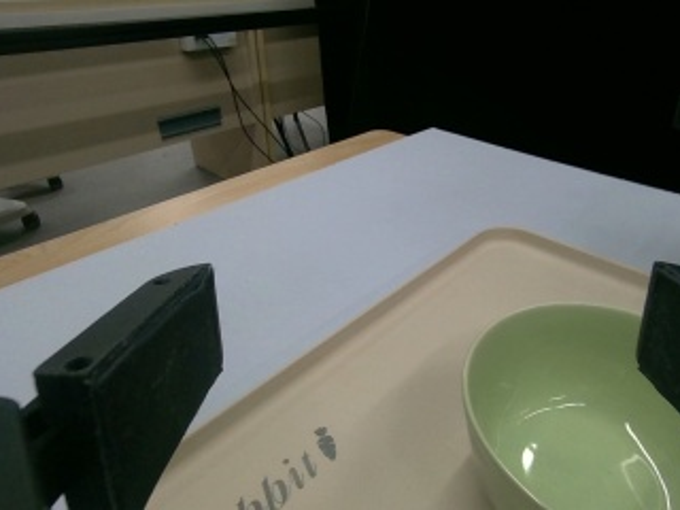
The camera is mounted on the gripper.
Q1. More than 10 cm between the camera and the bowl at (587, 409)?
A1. yes

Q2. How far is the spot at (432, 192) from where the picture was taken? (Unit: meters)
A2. 0.482 m

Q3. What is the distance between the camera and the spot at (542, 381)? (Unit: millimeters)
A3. 228 mm

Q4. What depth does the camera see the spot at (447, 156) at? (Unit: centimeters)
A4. 57.1 cm

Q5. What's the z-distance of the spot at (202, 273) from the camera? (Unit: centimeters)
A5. 9.2 cm

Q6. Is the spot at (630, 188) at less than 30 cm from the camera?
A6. no

